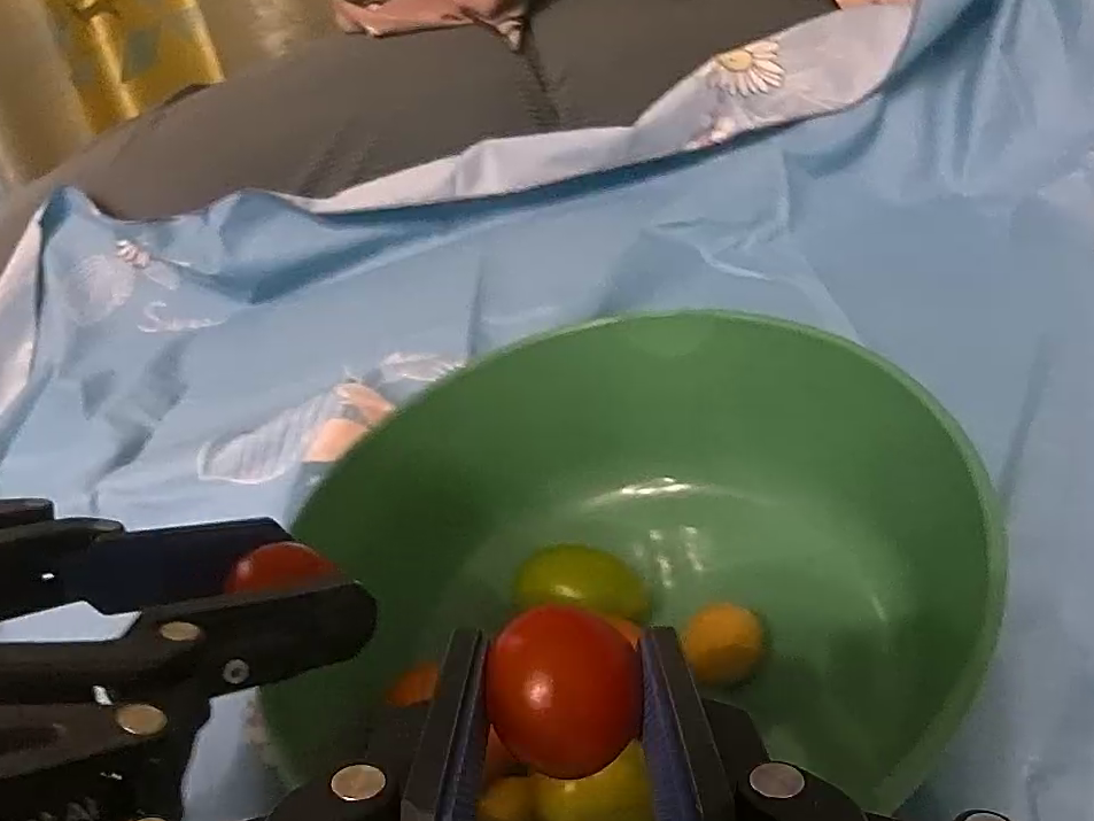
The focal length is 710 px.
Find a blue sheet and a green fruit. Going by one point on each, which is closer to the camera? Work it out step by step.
Blue sheet: at (1003, 188), depth ~ 43.2 cm
Green fruit: at (564, 572), depth ~ 23.5 cm
Comparison: 23.5 < 43.2
Closer: green fruit
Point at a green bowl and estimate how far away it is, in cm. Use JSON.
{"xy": [761, 463], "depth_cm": 25.5}
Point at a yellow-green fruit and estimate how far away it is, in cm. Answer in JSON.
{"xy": [506, 805], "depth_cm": 18.2}
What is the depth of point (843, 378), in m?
0.216
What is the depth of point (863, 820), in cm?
6.8
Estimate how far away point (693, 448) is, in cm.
26.8
